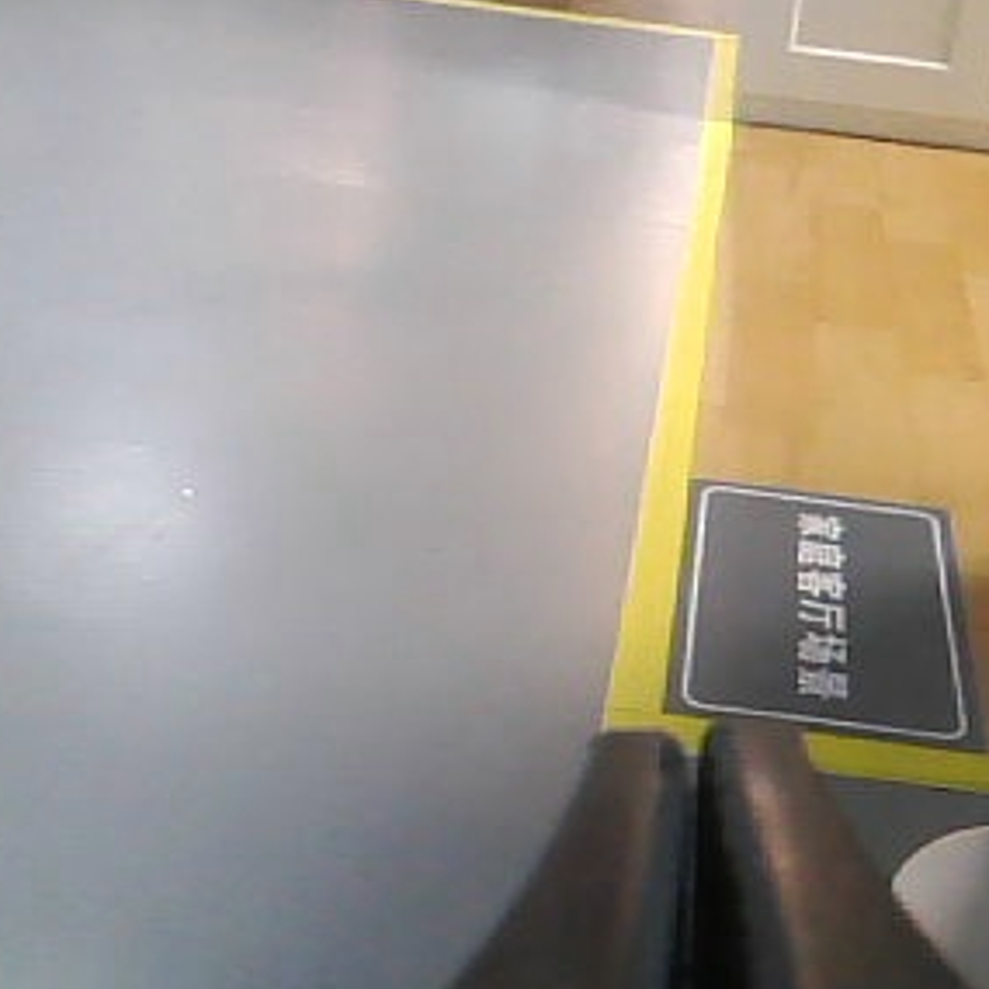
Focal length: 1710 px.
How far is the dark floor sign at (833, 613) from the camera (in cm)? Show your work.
True span ≈ 29.2 cm
Edge pixels: (682, 594), (961, 630)
Apparent span = √((961 - 682)² + (630 - 594)²) = 281 px
Distance from the camera = focal length × true span / apparent span = 1710 × 29.2 / 281 = 177.7 cm
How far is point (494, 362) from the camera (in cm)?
223.3
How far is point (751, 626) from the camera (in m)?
1.75
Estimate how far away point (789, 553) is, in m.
1.89
